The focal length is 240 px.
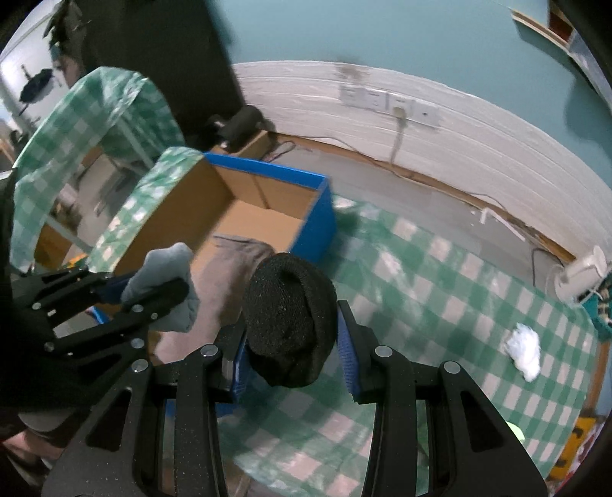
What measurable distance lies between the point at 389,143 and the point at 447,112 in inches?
10.64

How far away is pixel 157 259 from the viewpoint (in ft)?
0.455

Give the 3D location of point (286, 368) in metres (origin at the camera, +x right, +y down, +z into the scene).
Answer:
(-0.004, 0.051, 0.091)

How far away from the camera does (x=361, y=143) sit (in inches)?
33.44

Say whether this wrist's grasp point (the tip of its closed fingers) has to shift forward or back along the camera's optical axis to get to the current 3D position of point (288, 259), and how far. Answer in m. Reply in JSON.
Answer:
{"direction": "back", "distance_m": 0.021}

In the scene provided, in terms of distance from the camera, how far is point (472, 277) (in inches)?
10.51

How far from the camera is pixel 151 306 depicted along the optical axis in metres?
0.123

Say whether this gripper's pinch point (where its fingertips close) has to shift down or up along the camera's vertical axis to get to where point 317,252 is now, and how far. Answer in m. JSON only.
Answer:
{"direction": "up", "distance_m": 0.031}

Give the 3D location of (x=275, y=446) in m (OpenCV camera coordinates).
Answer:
(-0.025, 0.243, 0.211)

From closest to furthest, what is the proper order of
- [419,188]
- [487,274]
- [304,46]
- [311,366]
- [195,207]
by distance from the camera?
[311,366]
[487,274]
[195,207]
[304,46]
[419,188]

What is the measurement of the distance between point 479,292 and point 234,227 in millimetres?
409

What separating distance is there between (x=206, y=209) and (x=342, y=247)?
0.800 feet

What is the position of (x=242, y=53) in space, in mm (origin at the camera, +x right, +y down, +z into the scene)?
(-217, -792, 701)

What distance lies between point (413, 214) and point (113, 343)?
86.7 centimetres

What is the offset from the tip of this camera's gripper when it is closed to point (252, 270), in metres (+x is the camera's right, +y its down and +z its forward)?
(-0.056, -0.008, 0.162)

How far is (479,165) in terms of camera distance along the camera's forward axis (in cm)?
58.5

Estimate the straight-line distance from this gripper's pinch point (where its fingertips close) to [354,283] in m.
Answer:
0.180

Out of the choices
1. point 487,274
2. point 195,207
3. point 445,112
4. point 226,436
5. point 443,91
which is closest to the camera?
point 226,436

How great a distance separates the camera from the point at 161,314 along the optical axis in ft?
0.424

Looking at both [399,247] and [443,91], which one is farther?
[443,91]

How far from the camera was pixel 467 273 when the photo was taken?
0.887 ft

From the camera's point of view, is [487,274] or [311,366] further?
[487,274]

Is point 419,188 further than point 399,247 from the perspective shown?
Yes

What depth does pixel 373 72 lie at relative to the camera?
1.828ft

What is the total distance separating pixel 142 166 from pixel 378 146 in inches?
37.08

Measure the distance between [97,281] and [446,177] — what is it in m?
0.968

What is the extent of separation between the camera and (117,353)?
8.0 cm
